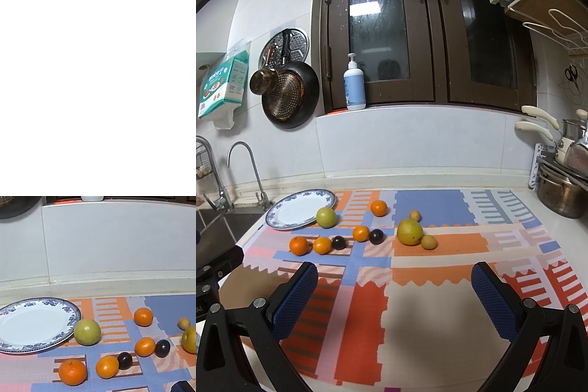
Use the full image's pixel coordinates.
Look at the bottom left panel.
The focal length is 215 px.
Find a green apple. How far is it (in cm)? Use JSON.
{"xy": [87, 332], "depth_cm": 37.6}
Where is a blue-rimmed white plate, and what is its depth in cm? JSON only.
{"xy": [0, 335], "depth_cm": 43.3}
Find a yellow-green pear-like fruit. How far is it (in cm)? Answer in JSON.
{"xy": [194, 340], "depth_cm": 32.7}
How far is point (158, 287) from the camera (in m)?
0.564
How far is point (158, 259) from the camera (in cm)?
54.0
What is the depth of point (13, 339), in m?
0.422
